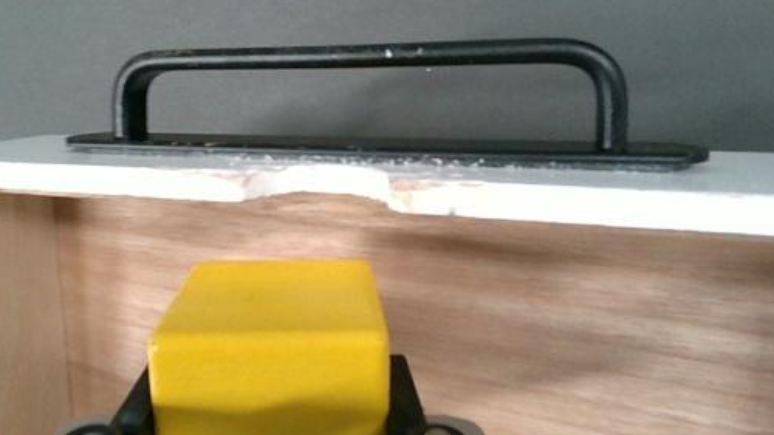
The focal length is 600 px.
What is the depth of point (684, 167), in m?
0.155
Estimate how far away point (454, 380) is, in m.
0.222
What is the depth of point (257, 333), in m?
0.122
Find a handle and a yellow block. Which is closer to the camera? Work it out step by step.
Handle: at (144, 67), depth ≈ 20.4 cm
Yellow block: at (268, 350), depth ≈ 12.0 cm
Comparison: 12.0 < 20.4
Closer to the camera: yellow block
